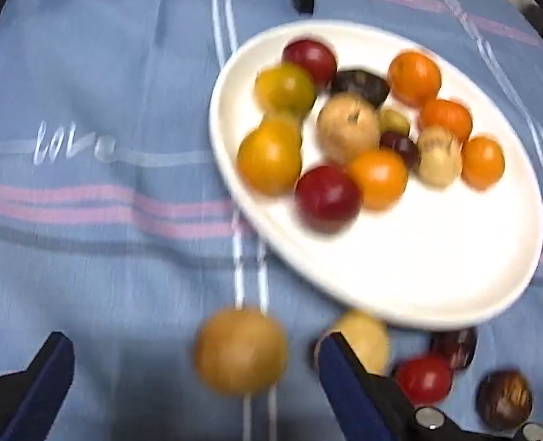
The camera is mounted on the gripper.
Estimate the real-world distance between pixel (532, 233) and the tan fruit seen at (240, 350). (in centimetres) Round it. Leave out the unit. 23
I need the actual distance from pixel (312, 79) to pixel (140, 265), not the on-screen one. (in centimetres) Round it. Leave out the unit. 17
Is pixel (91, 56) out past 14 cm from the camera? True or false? True.
